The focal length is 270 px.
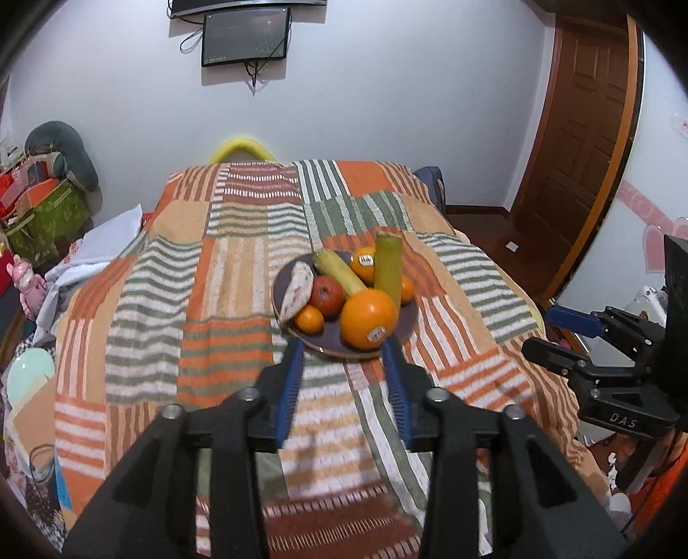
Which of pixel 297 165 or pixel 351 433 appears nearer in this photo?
pixel 351 433

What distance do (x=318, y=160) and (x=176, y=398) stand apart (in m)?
0.654

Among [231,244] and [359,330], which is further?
[231,244]

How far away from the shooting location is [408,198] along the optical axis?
23.48 inches

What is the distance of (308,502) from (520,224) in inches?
92.83

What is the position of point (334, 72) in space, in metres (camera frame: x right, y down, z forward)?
(-0.054, -1.023, 1.030)

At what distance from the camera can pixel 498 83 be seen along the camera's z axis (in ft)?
3.956

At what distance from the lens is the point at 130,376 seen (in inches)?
8.56

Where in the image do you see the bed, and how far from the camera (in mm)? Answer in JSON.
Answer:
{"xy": [141, 301], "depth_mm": 276}

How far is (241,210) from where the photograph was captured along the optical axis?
0.490 meters

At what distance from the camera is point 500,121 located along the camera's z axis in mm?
1424

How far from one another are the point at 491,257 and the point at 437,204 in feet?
1.678

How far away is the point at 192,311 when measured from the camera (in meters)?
0.298

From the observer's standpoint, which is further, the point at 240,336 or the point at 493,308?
the point at 493,308

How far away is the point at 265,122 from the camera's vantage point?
44.22 inches

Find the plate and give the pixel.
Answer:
(281, 285)

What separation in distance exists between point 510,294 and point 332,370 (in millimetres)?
351

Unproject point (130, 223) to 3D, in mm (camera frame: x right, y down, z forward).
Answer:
(-669, -168, 609)

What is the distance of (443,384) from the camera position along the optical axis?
283 millimetres
